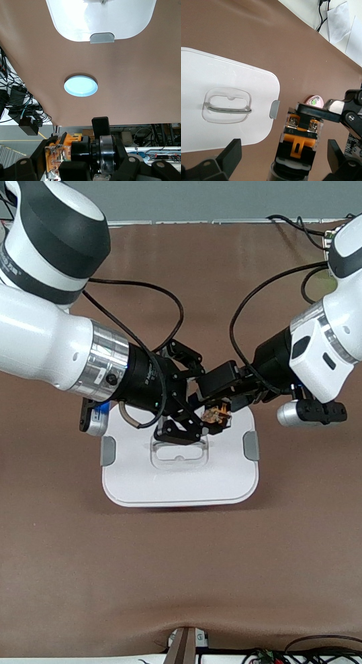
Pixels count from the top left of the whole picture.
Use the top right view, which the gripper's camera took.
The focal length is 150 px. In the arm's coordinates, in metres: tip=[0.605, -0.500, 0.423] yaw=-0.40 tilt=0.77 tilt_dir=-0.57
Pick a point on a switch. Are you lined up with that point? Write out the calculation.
Switch: at (299, 141)
Going straight down, the gripper lands at: (212, 101)
Offset right in the image ~ -0.035 m (as if seen from straight overhead; perspective puts the point's pixel right of the landing spot)
Offset up in the image ~ 0.047 m (as if seen from straight overhead; perspective puts the point's pixel below the landing spot)
Image right, in the arm's axes = (cos(yaw), sin(yaw)) = (cos(-0.40), sin(-0.40)) = (0.921, -0.389)
Image up, in the arm's axes = (-sin(yaw), cos(yaw)) = (0.389, 0.921)
Move = offset right * image right + offset up * image up = -0.035 * (0.921, -0.389) + 0.047 * (0.389, 0.921) = (-0.014, 0.057) m
Goal = tip + move = (0.605, -0.500) + (-0.014, 0.057) = (0.591, -0.443) m
Length of the move = sqrt((-0.014)**2 + 0.057**2) = 0.059 m
Lined up (within 0.02 m)? 0.059 >= 0.02, so no
